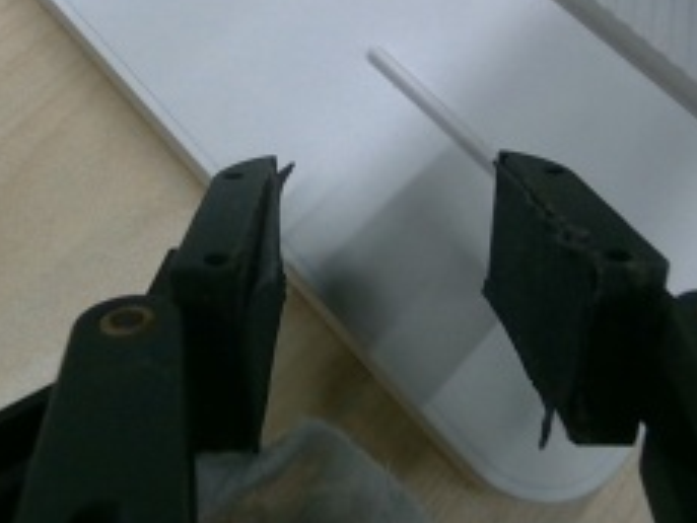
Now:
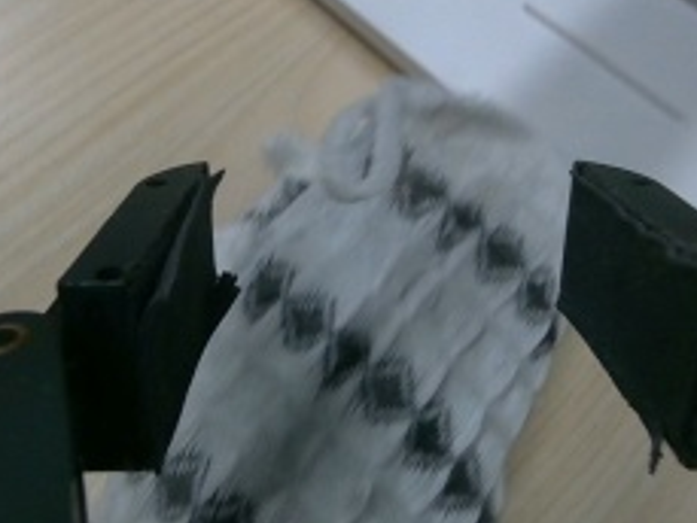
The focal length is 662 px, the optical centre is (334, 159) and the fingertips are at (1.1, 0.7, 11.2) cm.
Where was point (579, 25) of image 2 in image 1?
[451, 89]
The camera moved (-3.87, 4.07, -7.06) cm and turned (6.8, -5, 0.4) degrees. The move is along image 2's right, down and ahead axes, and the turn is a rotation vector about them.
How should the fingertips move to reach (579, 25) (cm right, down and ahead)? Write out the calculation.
Same point in image 1: (451, 89)
Lens distortion: small
Corrected for the turn = (451, 89) rotated by (-6.8, 5, -0.4) degrees = (511, 166)
Disparity in y = 166 - 25 = 141 px
Pixels from centre = 166 - 159 = 7 px
Depth = (focal length · move down - pixels from centre · move ahead) / disparity = (662 · 4.07 - 7 · (-7.06)) / 141 = (2694.34 - (-49.42)) / 141 = 2743.76 / 141 = 19.5 cm
Right of the camera = (x - centre x) · depth / focal length = (579 - 334) · 19.5 / 662 = 7.2 cm
Down from the camera = (y - centre y) · depth / focal length = (25 - 159) · 19.5 / 662 = -3.9 cm
Offset = (right, down, depth) - fingertips = (7.2, -3.9, 19.5) - (1.1, 0.7, 11.2) = (6.1, -4.6, 8.3) cm
If I closed now, would that point be between the fingertips? no
